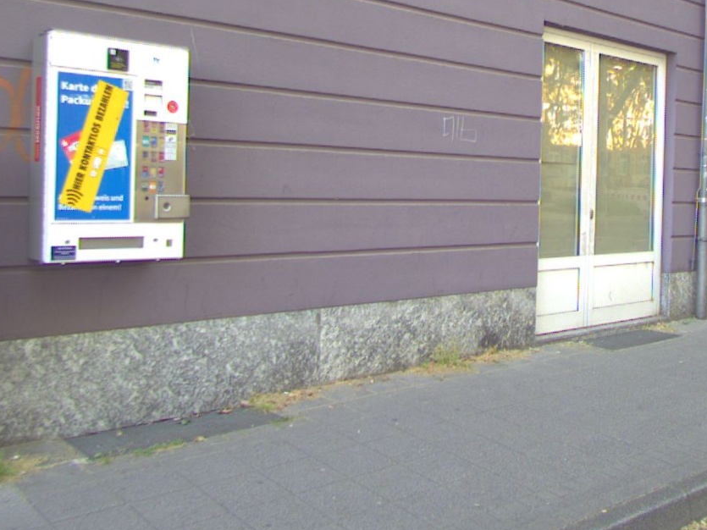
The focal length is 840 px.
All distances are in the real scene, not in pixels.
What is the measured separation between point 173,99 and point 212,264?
0.95m

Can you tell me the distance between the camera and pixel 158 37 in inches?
175

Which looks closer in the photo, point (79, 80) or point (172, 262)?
point (79, 80)

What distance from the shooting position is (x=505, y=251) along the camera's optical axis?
6.21 m

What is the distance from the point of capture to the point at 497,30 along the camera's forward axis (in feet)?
19.5

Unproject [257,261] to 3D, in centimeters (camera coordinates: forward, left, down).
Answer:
(492, 54, -3)

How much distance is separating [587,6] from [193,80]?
3574 millimetres

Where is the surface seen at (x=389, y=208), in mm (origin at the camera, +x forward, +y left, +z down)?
(5509, -248, -359)

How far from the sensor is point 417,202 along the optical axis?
18.5 feet

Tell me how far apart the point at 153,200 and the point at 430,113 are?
2176 millimetres

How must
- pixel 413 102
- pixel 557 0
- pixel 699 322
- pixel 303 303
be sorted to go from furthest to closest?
pixel 699 322 > pixel 557 0 > pixel 413 102 > pixel 303 303

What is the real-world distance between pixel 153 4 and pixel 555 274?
3845mm

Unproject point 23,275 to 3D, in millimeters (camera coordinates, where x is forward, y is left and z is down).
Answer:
(4165, 1535, 35)

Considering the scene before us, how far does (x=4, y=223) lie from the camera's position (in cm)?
410

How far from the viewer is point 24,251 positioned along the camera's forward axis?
13.6 feet

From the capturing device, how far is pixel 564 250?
22.5 feet

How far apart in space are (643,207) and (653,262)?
50cm

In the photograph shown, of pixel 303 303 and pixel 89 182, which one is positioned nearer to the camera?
pixel 89 182

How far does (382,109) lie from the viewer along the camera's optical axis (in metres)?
5.39

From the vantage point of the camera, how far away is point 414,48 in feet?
18.0

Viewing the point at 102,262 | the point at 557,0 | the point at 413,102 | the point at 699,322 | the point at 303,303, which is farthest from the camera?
the point at 699,322

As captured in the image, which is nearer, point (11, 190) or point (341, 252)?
point (11, 190)

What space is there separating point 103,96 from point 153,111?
0.25 m
